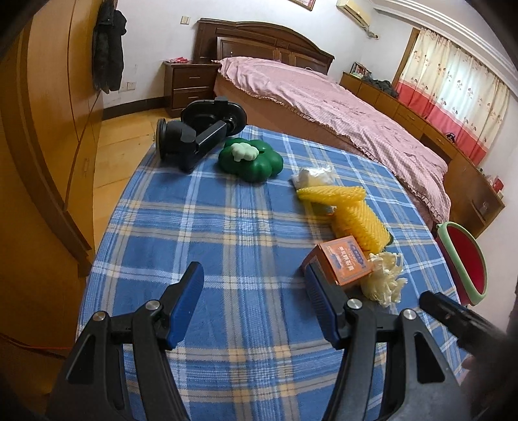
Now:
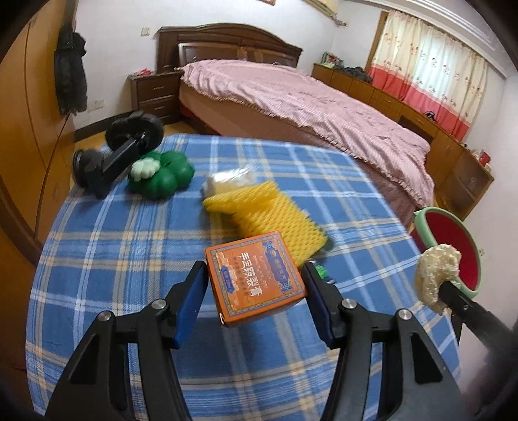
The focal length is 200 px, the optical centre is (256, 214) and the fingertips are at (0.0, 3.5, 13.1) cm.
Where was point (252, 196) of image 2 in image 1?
[352, 194]
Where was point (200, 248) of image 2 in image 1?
[302, 229]
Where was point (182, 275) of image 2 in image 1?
[293, 251]
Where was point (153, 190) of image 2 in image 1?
[254, 172]
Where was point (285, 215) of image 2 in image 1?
[368, 213]
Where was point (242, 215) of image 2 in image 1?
[342, 207]
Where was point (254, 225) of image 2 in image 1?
[351, 216]
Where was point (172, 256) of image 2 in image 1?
[280, 234]
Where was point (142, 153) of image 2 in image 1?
[226, 137]
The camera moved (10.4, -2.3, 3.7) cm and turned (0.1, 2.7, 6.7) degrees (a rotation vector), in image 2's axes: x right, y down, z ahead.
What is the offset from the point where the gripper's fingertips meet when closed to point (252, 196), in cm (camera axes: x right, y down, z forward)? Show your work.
Same point in image 1: (352, 194)
Lens distortion: too large to triangulate
Depth: about 18.7 cm
Right of the camera = (x - centre x) * depth / focal length = (252 - 256) * 18.7 / 200 = -0.4 cm
Down from the camera = (y - centre y) * depth / focal length = (196 - 214) * 18.7 / 200 = -1.7 cm
Offset = (right, down, depth) - fingertips = (-0.4, -1.7, 18.7) - (0.0, 3.5, 13.1) = (-0.4, -5.2, 5.6) cm
Between the fingers? no
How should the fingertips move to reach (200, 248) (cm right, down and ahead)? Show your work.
Same point in image 1: (302, 229)
Lens distortion: small
Without the rotation = (302, 229) rotated by (-0.1, -2.7, -6.7) degrees = (294, 224)
Disparity in x = 294 - 200 = 94 px
Pixels from centre = 294 - 256 = 38 px
Depth = (focal length * move right - pixels from centre * move ahead) / disparity = (200 * 10.4 - 38 * 3.7) / 94 = (2080 - 140.6) / 94 = 1939.4 / 94 = 20.6 cm
Right of the camera: about -6.0 cm
Down from the camera: about 3.6 cm
Offset = (right, down, depth) - fingertips = (-6.0, 3.6, 20.6) - (0.0, 3.5, 13.1) = (-6.0, 0.1, 7.5) cm
Between the fingers? no
